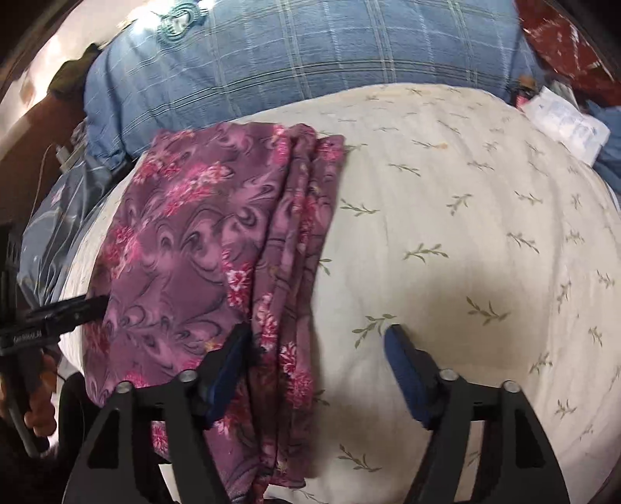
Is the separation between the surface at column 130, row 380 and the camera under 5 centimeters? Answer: no
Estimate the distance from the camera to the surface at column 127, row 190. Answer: around 19 centimeters
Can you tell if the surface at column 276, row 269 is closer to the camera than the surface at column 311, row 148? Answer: yes
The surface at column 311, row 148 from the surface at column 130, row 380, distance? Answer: around 23 centimeters
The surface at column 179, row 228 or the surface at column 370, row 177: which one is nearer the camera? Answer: the surface at column 179, row 228
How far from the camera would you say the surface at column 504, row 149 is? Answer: around 16 centimeters
